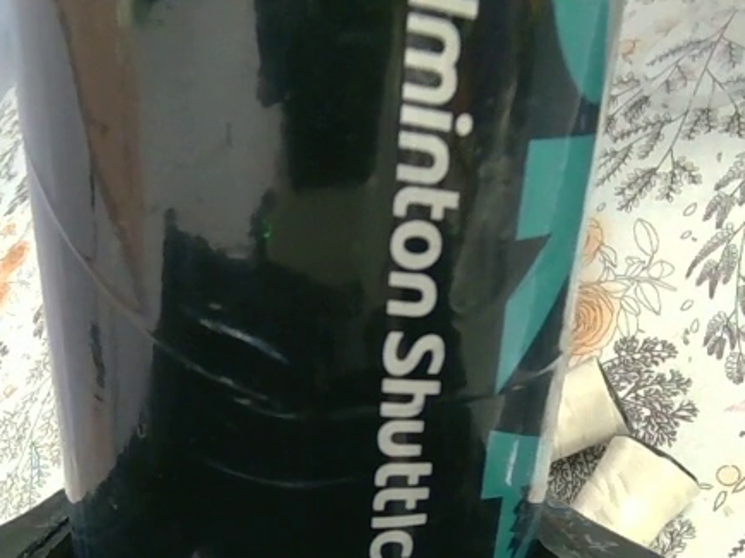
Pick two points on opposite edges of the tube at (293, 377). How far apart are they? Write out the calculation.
Real size ≈ 5.3 cm
Opposite edges: (54, 377), (558, 377)
Apparent size = 558 - 54 = 504 px
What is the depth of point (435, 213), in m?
0.06
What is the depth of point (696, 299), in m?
0.28
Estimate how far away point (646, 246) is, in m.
0.30
